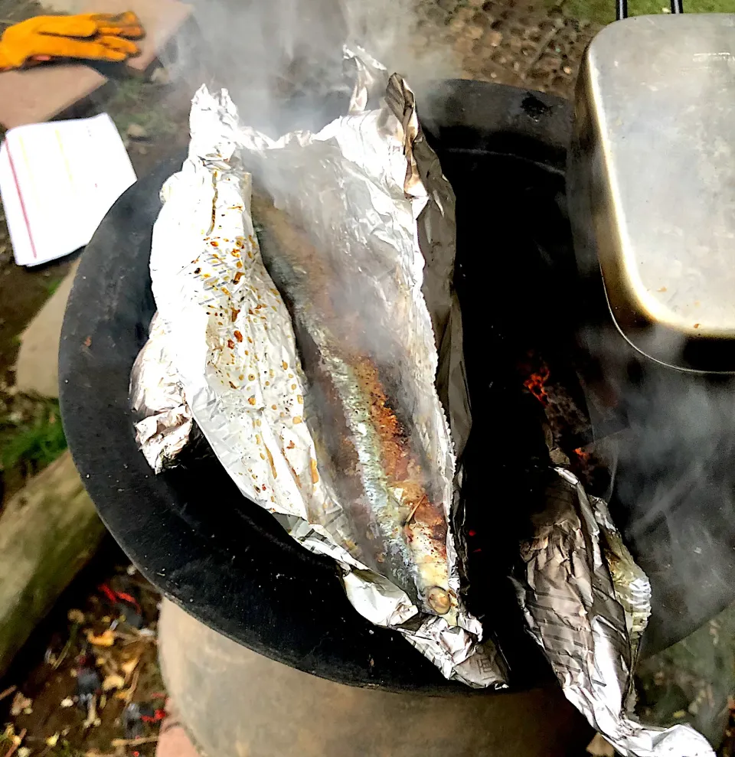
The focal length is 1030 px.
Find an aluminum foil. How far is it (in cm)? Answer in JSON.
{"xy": [261, 340], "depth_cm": 61.0}
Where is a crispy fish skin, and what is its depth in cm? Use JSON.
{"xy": [365, 429], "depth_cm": 62.5}
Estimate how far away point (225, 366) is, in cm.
59.2
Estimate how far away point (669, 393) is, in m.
0.65
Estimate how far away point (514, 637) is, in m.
0.61
